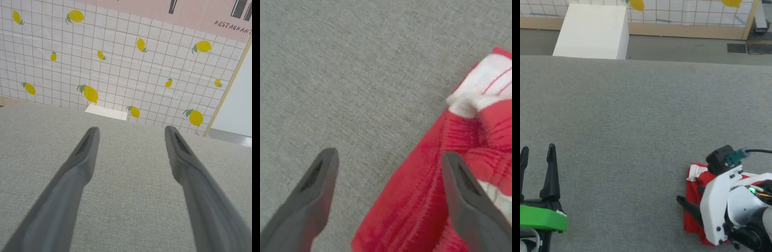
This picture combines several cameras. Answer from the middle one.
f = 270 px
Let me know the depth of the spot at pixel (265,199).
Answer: 0.184 m
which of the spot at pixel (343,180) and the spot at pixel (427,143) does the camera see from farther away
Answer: the spot at pixel (343,180)
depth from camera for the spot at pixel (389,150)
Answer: 0.156 m
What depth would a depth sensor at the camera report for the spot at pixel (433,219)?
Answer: 0.127 m
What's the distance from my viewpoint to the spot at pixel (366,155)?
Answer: 0.160 m
